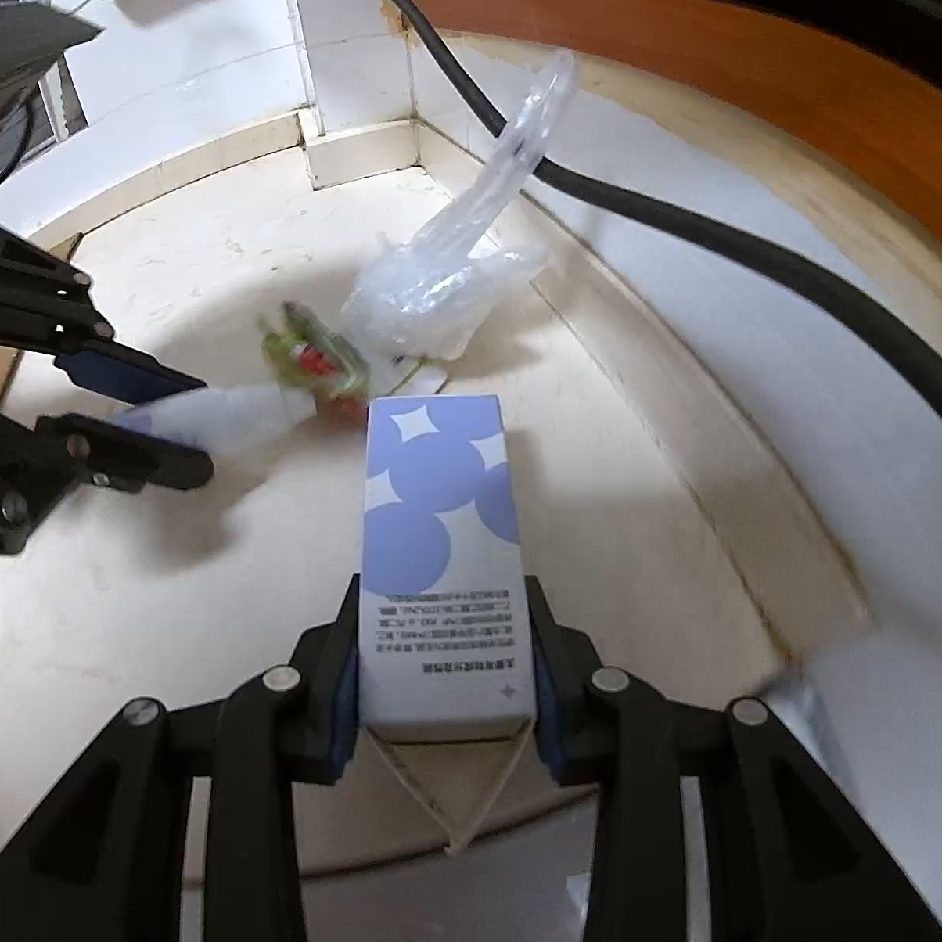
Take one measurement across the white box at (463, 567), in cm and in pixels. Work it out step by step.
Actual size ≈ 3.3 cm
Opposite edges: (361, 571), (521, 566)
Size in the image = sqrt((521 - 361)^2 + (571 - 566)^2) = 160 px
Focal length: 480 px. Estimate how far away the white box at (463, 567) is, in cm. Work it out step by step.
Depth = focal length * actual size / size in the image = 480 * 3.3 / 160 = 9.9 cm
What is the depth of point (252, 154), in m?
0.37
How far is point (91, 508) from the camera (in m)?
0.16
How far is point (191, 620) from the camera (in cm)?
13.8
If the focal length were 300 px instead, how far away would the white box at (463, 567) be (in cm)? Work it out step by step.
Depth = focal length * actual size / size in the image = 300 * 3.3 / 160 = 6.2 cm
